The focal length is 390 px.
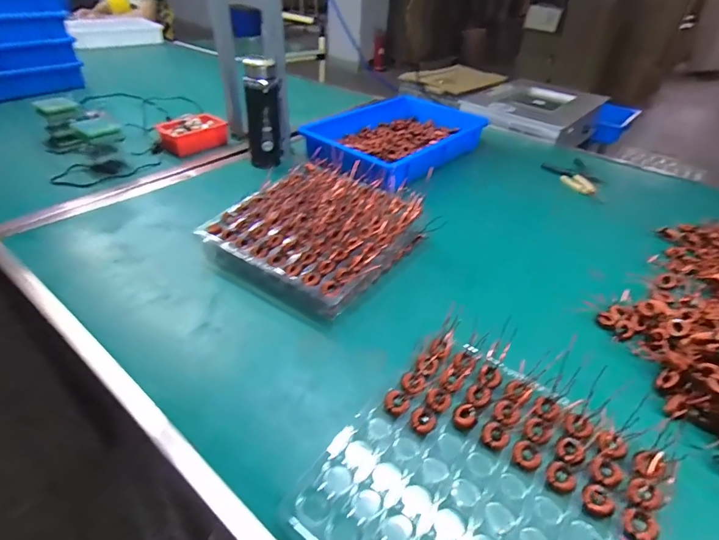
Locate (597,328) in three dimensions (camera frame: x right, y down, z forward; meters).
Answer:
(0.336, 0.082, 0.553)

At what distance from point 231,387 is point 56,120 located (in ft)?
3.387

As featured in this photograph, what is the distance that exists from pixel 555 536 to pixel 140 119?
4.037ft

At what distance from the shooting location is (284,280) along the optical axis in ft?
1.870

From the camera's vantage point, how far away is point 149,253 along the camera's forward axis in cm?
63.5

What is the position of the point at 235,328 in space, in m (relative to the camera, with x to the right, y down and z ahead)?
(-0.168, 0.080, 0.531)

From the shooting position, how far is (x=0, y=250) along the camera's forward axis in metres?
0.596

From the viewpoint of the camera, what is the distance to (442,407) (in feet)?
1.440

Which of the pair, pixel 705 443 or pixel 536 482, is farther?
pixel 705 443

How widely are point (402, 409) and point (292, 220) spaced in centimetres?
35.3

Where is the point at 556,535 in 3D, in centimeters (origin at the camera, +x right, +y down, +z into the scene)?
(17.7, 23.8, 35.2)

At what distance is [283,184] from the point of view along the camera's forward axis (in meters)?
0.708

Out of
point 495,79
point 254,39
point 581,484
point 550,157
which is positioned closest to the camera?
point 581,484

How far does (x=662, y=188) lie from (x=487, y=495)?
885 millimetres

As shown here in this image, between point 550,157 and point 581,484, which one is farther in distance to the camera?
point 550,157

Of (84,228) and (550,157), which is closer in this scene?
(84,228)

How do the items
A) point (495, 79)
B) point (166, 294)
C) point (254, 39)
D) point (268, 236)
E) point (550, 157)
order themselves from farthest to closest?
point (495, 79) > point (550, 157) > point (254, 39) > point (268, 236) > point (166, 294)

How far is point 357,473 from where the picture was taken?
0.376 m

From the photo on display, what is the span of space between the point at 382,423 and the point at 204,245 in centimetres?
41.8

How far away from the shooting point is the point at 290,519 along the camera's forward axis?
33.5cm

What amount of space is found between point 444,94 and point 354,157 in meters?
0.879

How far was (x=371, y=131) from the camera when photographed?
1.089m

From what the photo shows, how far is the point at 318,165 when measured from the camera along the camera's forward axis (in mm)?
766
